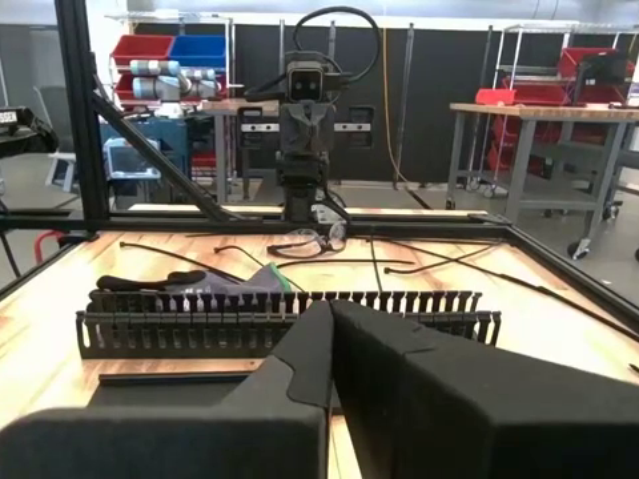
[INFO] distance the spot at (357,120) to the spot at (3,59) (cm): 501.7
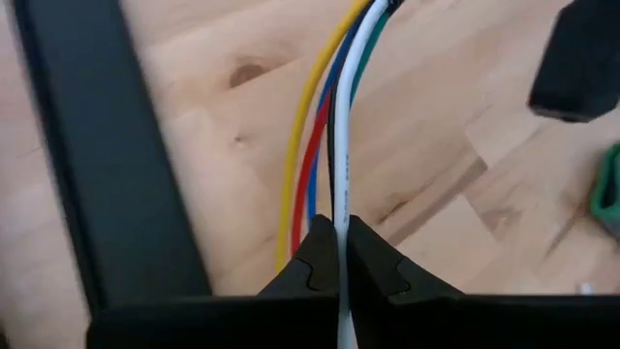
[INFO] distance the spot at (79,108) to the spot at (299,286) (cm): 16.3
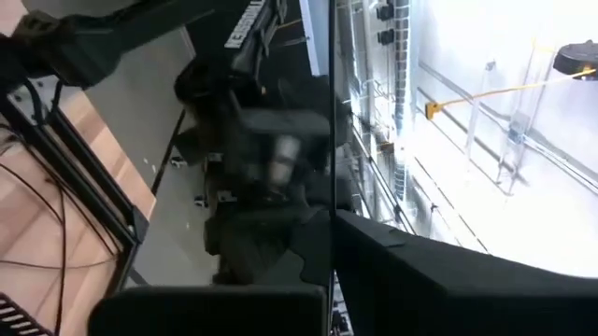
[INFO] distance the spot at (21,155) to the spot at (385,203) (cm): 537.6
